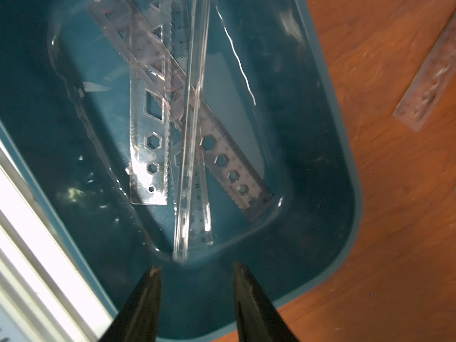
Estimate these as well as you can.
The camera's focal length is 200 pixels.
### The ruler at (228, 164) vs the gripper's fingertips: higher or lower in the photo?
higher

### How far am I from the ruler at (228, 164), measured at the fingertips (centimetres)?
9.5 cm

